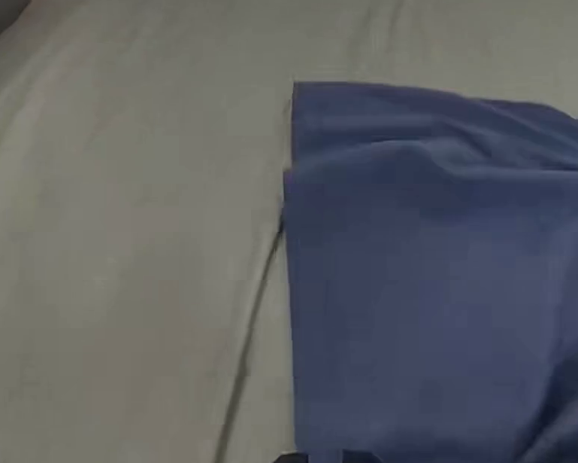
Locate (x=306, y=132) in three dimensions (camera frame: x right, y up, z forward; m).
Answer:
(0.011, 0.065, 0.275)

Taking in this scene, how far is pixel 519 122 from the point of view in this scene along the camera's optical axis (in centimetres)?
24.7

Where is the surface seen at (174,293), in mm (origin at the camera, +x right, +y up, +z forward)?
(-59, -31, 213)

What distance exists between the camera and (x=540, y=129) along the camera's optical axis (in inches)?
9.65

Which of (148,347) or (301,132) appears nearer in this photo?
(148,347)

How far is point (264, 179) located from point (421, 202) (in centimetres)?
9.3

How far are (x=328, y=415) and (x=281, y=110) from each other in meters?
0.210

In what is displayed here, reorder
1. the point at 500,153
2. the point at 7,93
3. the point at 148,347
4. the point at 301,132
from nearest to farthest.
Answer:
1. the point at 148,347
2. the point at 500,153
3. the point at 301,132
4. the point at 7,93

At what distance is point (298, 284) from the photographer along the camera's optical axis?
20.7 cm

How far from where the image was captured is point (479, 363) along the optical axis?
16.1 centimetres

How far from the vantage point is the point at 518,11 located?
401 mm

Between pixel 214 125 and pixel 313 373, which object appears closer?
pixel 313 373

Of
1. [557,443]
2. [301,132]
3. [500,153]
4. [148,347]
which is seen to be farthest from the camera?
[301,132]

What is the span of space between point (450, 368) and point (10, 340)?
0.759 ft

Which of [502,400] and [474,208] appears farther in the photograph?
[474,208]

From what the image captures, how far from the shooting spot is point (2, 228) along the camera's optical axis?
0.262 m

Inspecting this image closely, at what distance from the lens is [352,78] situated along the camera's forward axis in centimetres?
31.6

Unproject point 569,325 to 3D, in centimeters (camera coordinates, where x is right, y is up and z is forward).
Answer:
(12.9, -4.1, 16.5)

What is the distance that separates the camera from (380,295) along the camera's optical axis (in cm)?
19.1

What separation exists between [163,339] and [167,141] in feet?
0.491

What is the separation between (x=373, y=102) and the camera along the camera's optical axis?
28.4 cm

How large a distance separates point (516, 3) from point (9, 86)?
23.02 inches

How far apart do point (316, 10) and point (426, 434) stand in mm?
404
